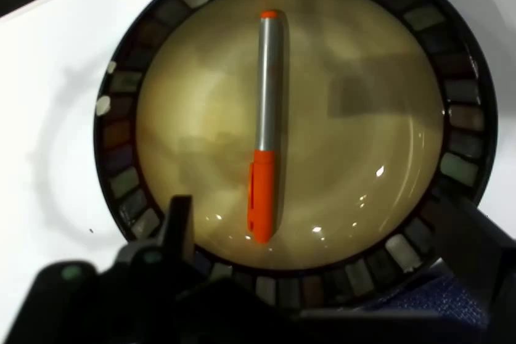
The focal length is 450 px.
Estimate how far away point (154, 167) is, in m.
0.266
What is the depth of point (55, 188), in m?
0.310
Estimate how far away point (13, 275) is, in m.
0.342
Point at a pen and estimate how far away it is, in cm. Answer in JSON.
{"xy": [265, 116], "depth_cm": 26.6}
